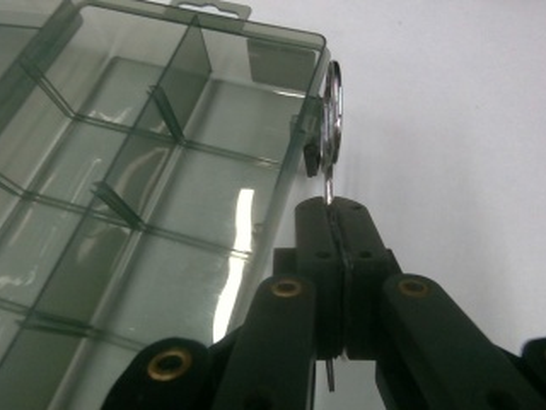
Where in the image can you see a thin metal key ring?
(331, 110)

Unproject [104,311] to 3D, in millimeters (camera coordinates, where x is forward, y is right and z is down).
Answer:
(161, -71, 45)

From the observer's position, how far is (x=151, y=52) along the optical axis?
0.702ft

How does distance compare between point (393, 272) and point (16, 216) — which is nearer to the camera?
point (393, 272)

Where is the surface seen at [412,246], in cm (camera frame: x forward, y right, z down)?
(17.0, 6.5, 2.0)

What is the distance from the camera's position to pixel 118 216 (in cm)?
15.8

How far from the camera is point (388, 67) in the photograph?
21.6 centimetres

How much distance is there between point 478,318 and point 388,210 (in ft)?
0.201

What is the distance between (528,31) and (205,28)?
20.3 centimetres

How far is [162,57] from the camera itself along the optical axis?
0.215 metres

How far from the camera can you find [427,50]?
22.2 cm

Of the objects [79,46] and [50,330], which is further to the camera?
[79,46]

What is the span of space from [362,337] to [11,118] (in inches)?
7.14

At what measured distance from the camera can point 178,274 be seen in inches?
6.59

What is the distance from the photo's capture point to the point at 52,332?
5.30 inches

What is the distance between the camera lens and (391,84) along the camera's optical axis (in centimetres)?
21.1

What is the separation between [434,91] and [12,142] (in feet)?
0.718

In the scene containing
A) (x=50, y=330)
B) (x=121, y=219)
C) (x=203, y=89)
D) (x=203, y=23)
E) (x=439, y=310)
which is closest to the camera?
(x=439, y=310)
